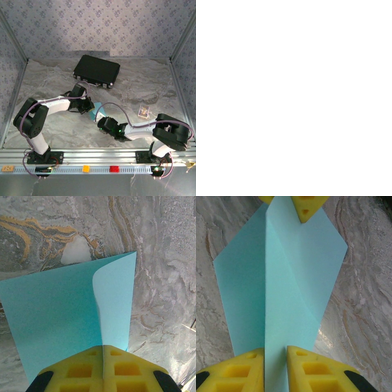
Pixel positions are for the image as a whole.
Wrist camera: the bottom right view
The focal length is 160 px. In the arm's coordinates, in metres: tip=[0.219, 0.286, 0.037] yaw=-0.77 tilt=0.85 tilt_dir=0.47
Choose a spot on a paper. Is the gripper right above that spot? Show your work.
Paper: at (287, 277)
Going straight down, the gripper lands at: (277, 354)
Offset right in the picture ~ 0.007 m
Offset up in the picture ~ 0.050 m
Picture right, in the arm's axes = (cos(yaw), sin(yaw)) = (cos(-0.77), sin(-0.77)) = (0.718, -0.696)
Picture up, in the arm's axes = (-sin(yaw), cos(yaw)) = (0.696, 0.718)
Move = offset right * picture right + offset up * picture up = 0.007 * (0.718, -0.696) + 0.050 * (0.696, 0.718) = (0.040, 0.031) m
New position = tip + move = (0.219, 0.286) + (0.040, 0.031) = (0.259, 0.317) m
Length of the move = sqrt(0.040**2 + 0.031**2) = 0.051 m
Lined up (within 0.02 m)? 0.051 >= 0.02, so no
